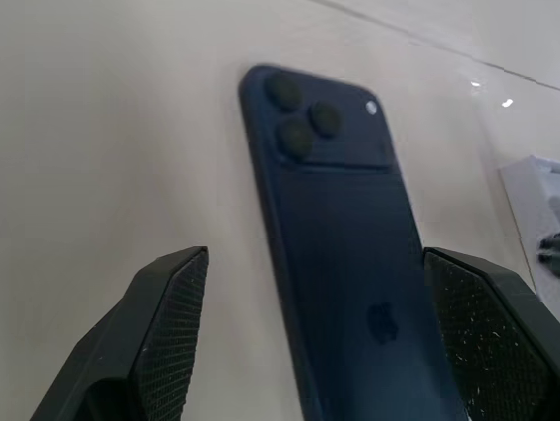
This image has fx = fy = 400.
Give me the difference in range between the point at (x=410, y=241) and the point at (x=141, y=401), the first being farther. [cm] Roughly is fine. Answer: ~13 cm
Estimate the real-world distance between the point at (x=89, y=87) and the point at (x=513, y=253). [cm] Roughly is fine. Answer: ~27 cm
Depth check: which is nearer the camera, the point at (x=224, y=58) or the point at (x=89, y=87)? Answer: The point at (x=89, y=87)
